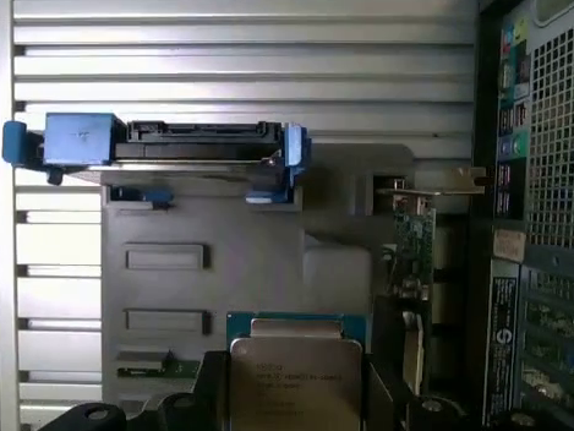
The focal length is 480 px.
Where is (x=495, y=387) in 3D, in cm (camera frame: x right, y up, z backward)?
(14.0, -11.6, -32.9)

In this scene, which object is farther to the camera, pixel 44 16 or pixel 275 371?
pixel 44 16

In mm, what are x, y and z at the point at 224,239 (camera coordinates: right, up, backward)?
(-44, -17, -334)

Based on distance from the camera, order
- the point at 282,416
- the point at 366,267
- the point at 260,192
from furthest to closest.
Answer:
the point at 260,192 > the point at 366,267 > the point at 282,416

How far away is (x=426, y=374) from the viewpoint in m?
0.268

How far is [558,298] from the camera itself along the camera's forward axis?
0.845 ft

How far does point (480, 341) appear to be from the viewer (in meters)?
0.329

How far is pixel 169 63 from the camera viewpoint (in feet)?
1.110

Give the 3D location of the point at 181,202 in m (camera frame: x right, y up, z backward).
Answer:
(-0.074, 0.009, -0.334)

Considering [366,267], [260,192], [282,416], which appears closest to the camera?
[282,416]

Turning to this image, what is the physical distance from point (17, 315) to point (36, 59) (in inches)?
7.36

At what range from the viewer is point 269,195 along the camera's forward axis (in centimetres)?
31.5

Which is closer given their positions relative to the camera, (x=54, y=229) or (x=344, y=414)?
(x=344, y=414)

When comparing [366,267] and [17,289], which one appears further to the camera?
[17,289]

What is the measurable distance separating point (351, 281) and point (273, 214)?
143mm

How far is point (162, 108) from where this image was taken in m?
0.339

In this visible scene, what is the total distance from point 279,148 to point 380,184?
0.129 meters

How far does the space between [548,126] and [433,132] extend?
0.287ft

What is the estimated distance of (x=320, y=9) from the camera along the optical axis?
0.340m

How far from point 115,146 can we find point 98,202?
0.169 m

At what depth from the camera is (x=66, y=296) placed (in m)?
0.338

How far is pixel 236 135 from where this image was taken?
0.187 m

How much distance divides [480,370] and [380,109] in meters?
0.191
